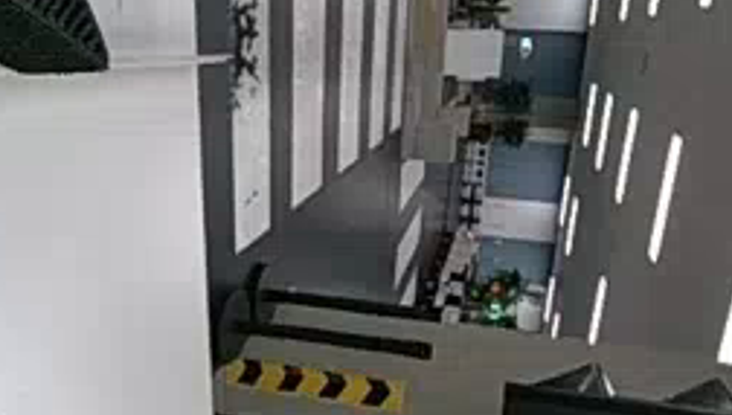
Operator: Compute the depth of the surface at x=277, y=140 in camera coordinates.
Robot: 3.15 m
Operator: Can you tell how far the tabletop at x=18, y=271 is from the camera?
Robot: 0.46 m
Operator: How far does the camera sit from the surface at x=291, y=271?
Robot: 3.55 m
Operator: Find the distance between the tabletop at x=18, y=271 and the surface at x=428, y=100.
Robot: 7.03 m
